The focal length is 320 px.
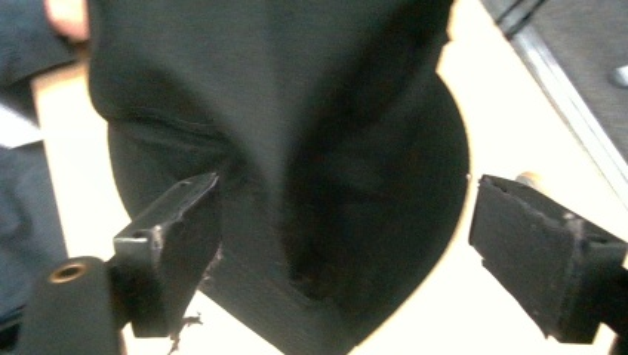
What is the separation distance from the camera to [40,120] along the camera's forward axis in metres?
0.400

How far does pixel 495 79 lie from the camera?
0.410 meters

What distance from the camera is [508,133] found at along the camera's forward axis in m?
0.387

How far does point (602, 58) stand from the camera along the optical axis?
1.099 m

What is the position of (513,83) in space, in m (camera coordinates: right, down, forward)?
(0.255, -0.119, 0.408)

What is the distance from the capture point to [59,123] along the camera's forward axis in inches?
15.71

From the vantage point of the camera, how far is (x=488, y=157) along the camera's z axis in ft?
1.241

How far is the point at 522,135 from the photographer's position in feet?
1.269

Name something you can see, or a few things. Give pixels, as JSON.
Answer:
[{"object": "black hat", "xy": [296, 148]}]

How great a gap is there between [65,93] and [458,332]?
544 millimetres

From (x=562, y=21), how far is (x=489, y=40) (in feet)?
3.422

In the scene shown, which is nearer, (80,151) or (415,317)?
(415,317)

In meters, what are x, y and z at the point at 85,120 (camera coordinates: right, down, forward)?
(-0.286, -0.071, 0.400)

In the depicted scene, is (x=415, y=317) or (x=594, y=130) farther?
(x=594, y=130)

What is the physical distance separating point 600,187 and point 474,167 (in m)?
0.144

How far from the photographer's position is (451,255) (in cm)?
35.0

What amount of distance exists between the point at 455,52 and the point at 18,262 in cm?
57.4

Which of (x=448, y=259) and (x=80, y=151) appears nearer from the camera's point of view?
(x=448, y=259)
